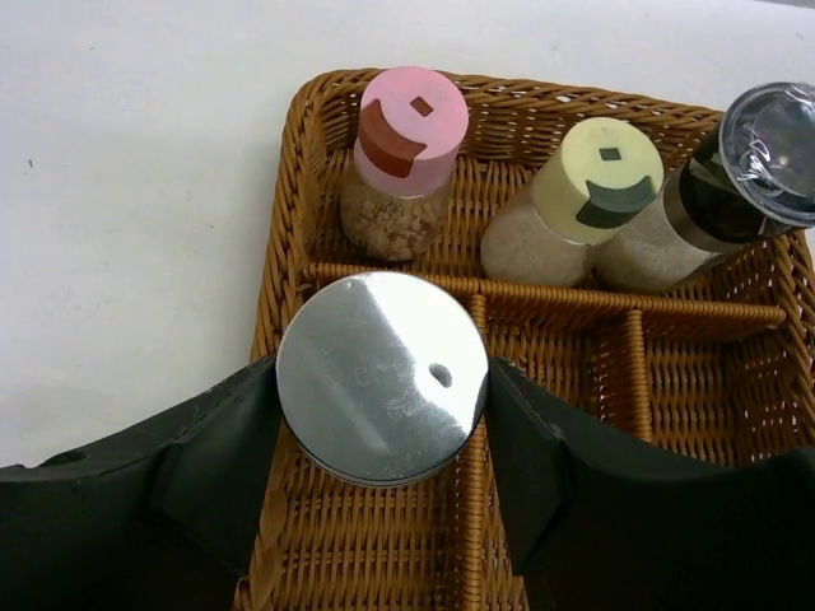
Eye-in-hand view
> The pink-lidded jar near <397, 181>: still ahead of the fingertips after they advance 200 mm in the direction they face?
no
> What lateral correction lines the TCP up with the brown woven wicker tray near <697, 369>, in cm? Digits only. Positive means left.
-19.0
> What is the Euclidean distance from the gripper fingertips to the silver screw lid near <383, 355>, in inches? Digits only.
0.6
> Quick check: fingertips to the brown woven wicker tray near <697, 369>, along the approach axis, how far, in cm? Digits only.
8.4
